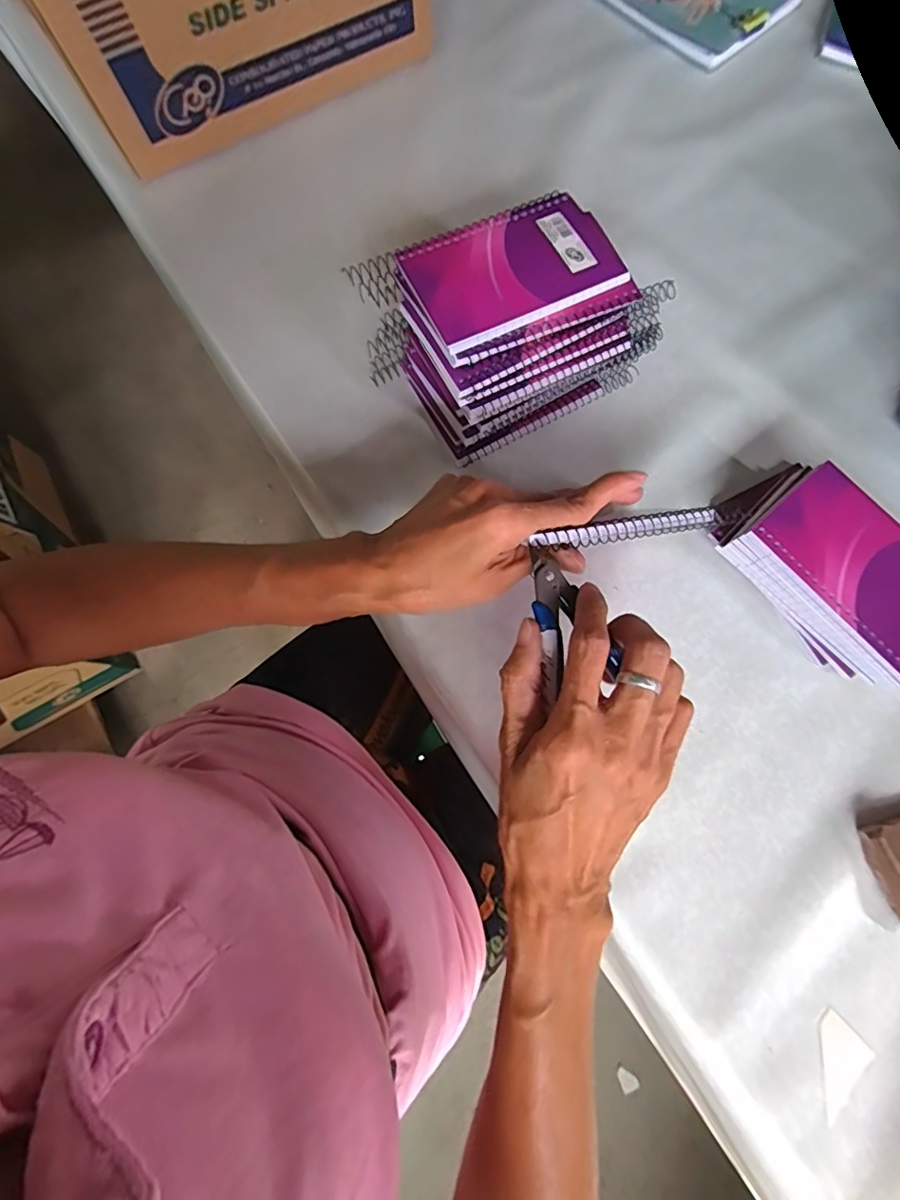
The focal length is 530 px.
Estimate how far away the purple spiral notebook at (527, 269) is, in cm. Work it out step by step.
Edges: (421, 311), (601, 226)
True size ≈ 12.9 cm
Size in pixels = √((601 - 421)² + (311 - 226)²) = 199 px
Depth = focal length · true size / size in pixels = 530 · 12.9 / 199 = 34.4 cm
